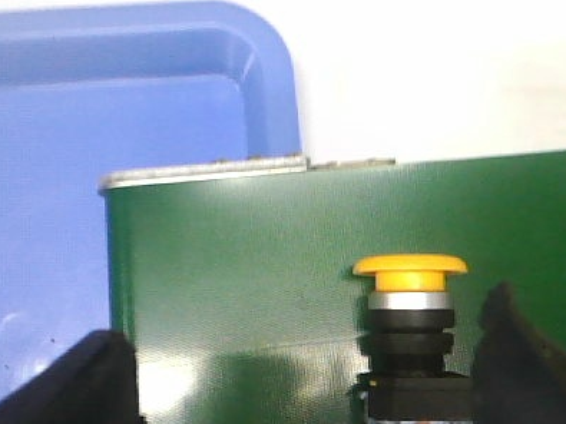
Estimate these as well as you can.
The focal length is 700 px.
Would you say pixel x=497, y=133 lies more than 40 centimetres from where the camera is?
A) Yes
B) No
B
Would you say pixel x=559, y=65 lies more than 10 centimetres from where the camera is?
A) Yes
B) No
A
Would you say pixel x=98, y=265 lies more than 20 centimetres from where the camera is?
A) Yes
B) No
A
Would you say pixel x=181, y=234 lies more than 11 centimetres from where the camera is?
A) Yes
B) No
A
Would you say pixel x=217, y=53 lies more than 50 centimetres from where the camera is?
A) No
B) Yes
A
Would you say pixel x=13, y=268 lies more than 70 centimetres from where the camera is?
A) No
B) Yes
A
